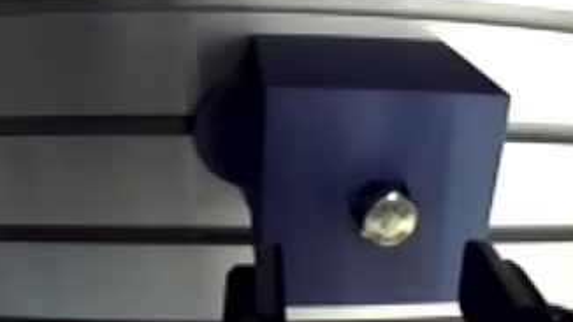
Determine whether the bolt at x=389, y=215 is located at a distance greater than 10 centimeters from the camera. Yes
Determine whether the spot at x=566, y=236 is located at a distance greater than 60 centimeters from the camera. No
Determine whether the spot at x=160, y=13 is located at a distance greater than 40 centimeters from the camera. No
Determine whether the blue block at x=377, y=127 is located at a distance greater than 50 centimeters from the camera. No
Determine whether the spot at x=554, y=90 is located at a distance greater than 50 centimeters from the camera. No
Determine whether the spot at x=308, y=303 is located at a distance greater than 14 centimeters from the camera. Yes
